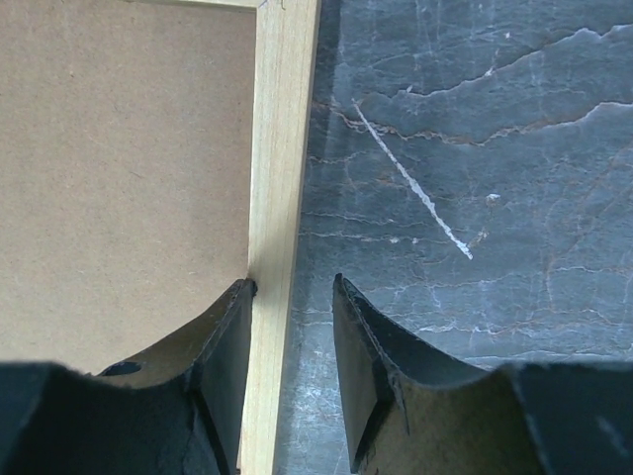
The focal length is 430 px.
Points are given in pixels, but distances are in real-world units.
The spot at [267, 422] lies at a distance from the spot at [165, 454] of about 14.4cm.
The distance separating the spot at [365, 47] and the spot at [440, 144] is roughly 3.8cm.
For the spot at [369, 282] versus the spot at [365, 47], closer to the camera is the spot at [365, 47].
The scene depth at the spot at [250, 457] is 20.4cm.
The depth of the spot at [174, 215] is 15.0cm.
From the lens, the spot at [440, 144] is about 13.6cm away.
